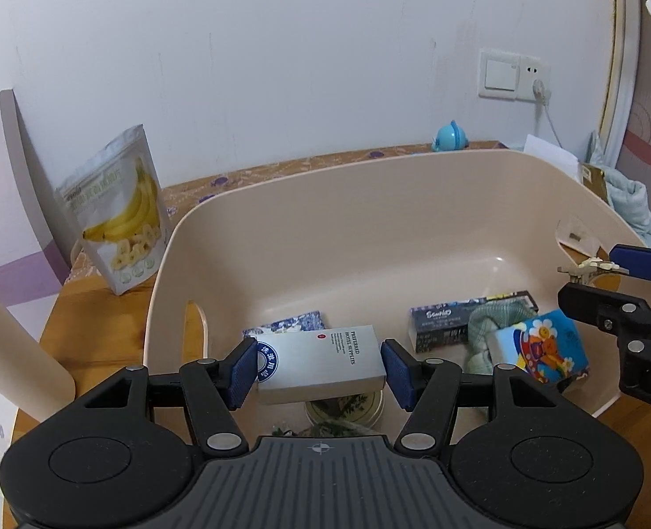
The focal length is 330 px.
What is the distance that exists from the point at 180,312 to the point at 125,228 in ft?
0.612

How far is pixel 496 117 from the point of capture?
0.503m

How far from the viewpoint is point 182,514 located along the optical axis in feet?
0.125

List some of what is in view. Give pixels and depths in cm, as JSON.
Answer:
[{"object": "green cloth", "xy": [485, 331], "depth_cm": 20.2}, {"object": "beige plastic tub", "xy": [366, 185], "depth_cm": 23.2}, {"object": "dark box", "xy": [446, 326], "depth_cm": 22.7}, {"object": "silver box", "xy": [322, 357], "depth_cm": 14.0}, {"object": "colourful tissue pack", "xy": [543, 344], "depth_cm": 17.4}, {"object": "blue-patterned packet", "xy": [291, 322], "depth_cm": 24.6}]

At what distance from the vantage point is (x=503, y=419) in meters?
0.062

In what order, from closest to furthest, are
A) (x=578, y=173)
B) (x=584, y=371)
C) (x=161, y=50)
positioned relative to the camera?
(x=584, y=371) < (x=578, y=173) < (x=161, y=50)

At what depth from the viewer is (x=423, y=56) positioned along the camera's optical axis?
1.379 feet

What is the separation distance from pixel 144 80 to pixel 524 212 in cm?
51.0

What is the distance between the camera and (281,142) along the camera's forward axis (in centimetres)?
48.7

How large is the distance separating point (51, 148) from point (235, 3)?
1.264 feet

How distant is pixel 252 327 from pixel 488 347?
0.596 ft

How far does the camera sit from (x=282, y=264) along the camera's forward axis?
0.262 meters

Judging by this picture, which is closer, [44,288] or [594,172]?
[594,172]

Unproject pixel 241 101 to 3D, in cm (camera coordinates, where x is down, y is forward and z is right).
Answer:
(-24.1, 43.3, -12.4)

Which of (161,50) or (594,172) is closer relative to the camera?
(594,172)

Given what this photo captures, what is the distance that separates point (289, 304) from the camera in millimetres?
282

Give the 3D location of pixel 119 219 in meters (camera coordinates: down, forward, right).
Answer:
(-0.046, 0.286, -0.209)

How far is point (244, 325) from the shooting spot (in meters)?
0.264
